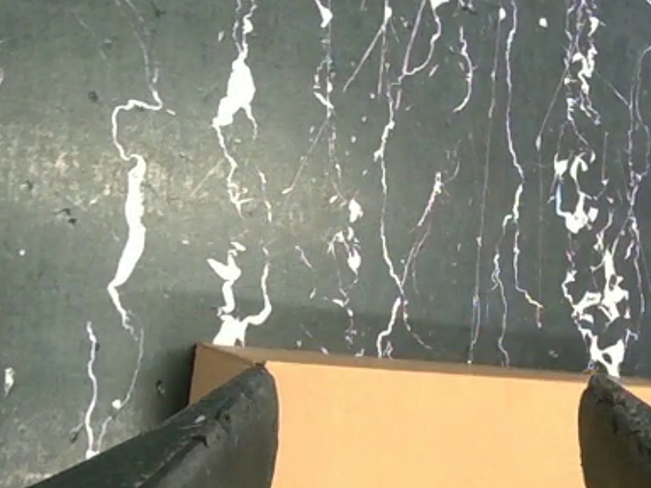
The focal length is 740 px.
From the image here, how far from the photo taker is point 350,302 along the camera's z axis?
32.3 centimetres

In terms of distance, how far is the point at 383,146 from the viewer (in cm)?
33.0

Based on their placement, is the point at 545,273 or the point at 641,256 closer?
the point at 545,273

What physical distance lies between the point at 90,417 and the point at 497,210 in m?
0.20

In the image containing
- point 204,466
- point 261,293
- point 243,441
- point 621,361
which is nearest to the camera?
point 204,466

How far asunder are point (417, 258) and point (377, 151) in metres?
0.05

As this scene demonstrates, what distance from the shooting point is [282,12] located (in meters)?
0.31

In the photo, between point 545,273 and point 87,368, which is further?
point 545,273

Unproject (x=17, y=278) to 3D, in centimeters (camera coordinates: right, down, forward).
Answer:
(-10.4, 1.3, 26.9)

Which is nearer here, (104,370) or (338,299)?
(104,370)

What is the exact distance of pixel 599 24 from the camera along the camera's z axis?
0.39 meters

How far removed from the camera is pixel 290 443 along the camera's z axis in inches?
9.57

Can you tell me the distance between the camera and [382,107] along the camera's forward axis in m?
0.33

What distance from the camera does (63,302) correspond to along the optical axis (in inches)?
10.82

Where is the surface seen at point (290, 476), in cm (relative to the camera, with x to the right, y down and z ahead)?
(-1.1, 7.7, 24.3)

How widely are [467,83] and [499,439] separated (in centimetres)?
16.9

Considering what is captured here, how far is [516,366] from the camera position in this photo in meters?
0.36

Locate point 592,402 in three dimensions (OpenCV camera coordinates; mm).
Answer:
(49, 29, 127)

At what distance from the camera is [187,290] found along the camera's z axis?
29.3 centimetres

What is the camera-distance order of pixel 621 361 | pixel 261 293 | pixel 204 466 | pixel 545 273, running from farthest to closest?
pixel 621 361 > pixel 545 273 > pixel 261 293 > pixel 204 466

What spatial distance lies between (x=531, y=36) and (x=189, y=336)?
0.22m

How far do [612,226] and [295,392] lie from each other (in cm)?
23.3

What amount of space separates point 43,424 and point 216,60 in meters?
0.15
